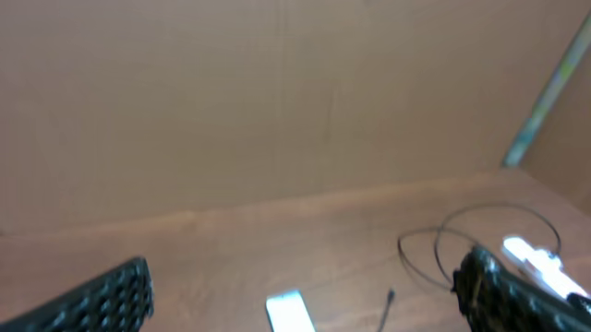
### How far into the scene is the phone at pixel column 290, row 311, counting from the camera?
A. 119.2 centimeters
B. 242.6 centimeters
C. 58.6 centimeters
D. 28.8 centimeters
C

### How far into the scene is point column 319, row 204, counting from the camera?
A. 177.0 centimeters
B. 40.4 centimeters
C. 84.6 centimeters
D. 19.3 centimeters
C

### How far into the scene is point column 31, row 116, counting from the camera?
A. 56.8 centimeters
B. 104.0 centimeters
A

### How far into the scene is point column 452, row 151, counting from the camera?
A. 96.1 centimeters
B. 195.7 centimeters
A

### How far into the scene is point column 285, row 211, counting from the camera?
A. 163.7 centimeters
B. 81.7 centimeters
B

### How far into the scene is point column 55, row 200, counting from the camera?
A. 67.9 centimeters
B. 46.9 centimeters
A

